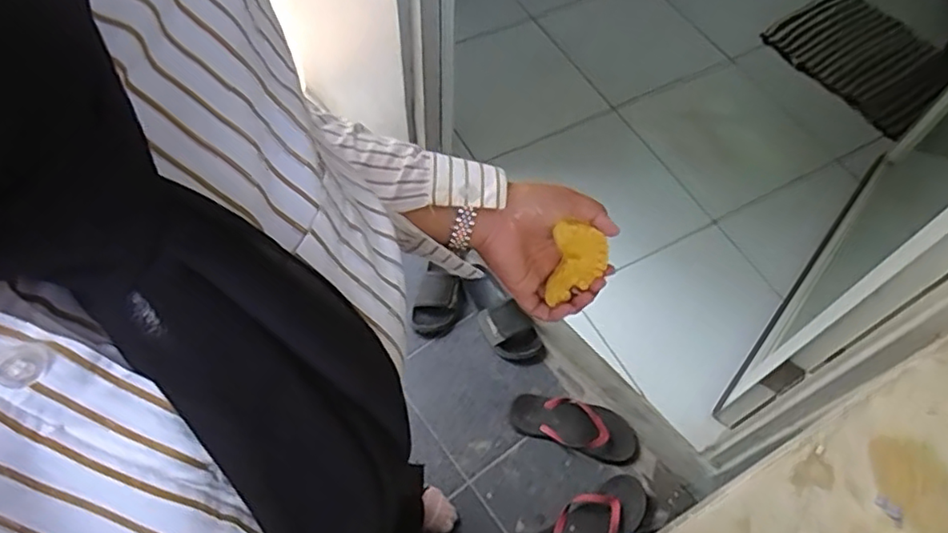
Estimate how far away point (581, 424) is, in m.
1.263
